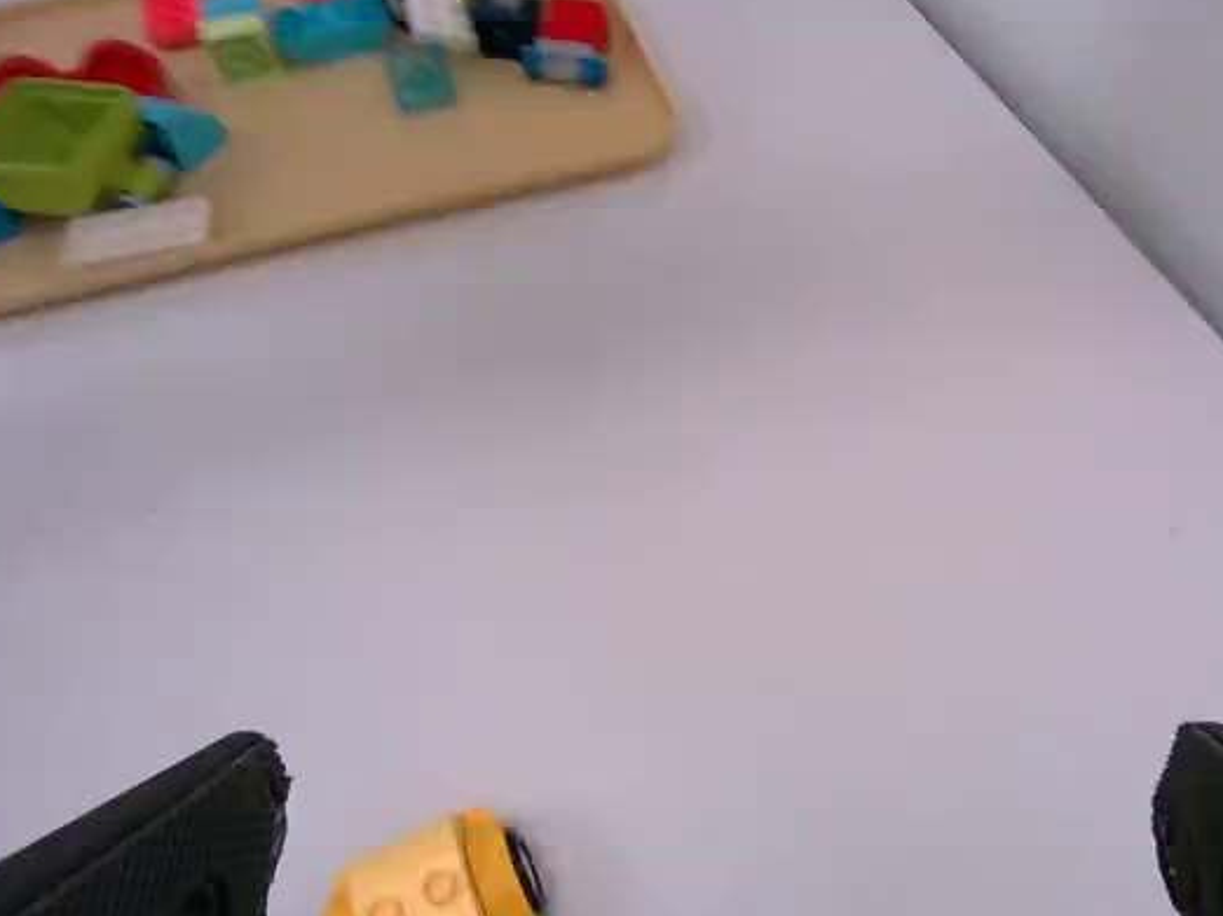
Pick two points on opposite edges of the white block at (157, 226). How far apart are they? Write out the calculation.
Real size ≈ 6.7 cm
Opposite edges: (64, 244), (209, 217)
Apparent size = √((209 - 64)² + (244 - 217)²) = 147 px
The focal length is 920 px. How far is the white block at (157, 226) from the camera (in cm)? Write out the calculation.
Distance from the camera = focal length × real size / apparent size = 920 × 6.7 / 147 = 41.9 cm
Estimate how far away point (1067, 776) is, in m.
0.317
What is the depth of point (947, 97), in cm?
53.5
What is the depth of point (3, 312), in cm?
42.7
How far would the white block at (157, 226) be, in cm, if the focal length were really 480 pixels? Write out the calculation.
Distance from the camera = focal length × real size / apparent size = 480 × 6.7 / 147 = 21.9 cm
